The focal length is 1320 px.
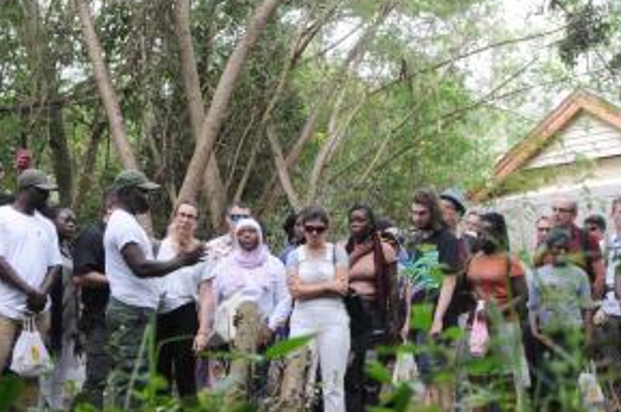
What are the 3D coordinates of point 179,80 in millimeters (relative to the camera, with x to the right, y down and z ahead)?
(-1928, -1859, 20121)

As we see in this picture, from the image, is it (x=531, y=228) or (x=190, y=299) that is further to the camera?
(x=531, y=228)

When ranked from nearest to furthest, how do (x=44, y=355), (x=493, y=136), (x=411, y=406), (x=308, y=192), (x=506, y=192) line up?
(x=411, y=406)
(x=44, y=355)
(x=308, y=192)
(x=506, y=192)
(x=493, y=136)

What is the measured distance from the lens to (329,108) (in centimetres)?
2435

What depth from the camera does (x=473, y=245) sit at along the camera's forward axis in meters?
10.5

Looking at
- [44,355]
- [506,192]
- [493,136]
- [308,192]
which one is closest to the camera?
[44,355]

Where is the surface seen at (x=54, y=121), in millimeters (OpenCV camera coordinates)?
(-3716, -1226, 19952)

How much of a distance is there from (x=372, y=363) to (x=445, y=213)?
7.95 metres

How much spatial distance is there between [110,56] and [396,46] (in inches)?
223

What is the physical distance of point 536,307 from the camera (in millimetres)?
8731

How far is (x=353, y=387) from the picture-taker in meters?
10.7

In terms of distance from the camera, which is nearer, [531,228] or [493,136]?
[531,228]

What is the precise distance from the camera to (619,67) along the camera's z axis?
1487 centimetres

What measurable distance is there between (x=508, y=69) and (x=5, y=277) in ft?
57.1

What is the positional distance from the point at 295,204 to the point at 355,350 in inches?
390

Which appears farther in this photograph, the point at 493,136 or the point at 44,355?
the point at 493,136

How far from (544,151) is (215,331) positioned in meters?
18.4

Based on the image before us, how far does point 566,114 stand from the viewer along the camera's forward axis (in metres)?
27.3

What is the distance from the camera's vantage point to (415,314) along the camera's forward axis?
2.71 m

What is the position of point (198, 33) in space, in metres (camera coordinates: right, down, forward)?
(-1.67, -2.62, 20.57)

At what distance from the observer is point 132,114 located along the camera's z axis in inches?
805

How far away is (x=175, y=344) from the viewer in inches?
346

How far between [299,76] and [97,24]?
4961 millimetres
